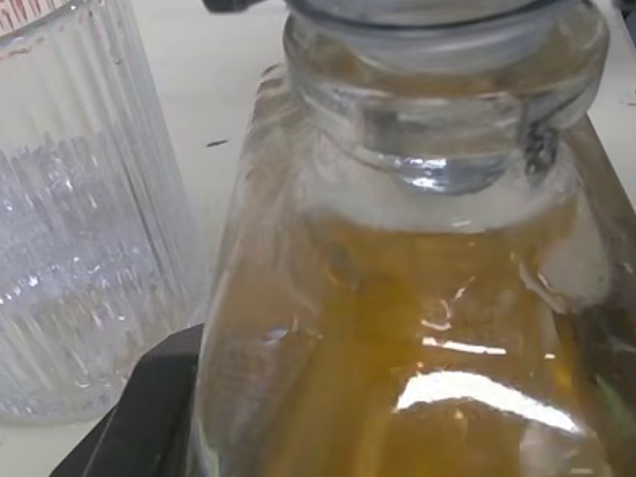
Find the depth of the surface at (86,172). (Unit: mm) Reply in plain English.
Somewhere near 126 millimetres.
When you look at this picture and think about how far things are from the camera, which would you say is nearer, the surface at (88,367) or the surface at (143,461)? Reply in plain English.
the surface at (143,461)
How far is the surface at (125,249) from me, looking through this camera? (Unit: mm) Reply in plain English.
Maybe 141 millimetres.
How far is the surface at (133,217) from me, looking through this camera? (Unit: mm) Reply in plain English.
About 139 millimetres from the camera.
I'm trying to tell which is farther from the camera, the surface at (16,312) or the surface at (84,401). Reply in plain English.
the surface at (84,401)
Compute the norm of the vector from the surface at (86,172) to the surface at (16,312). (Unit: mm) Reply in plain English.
About 35 millimetres apart.
